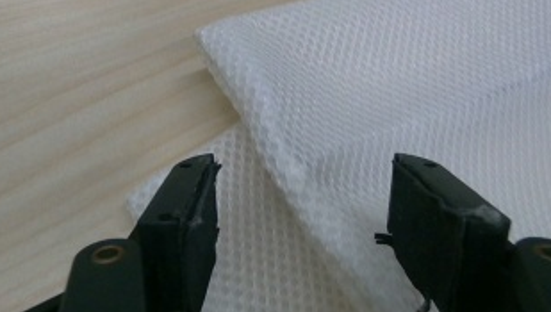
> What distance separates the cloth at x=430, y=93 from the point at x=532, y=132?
52mm.
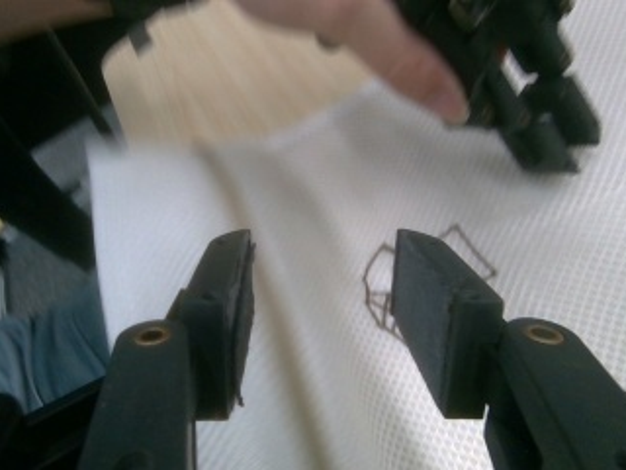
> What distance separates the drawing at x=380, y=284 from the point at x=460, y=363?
158mm.
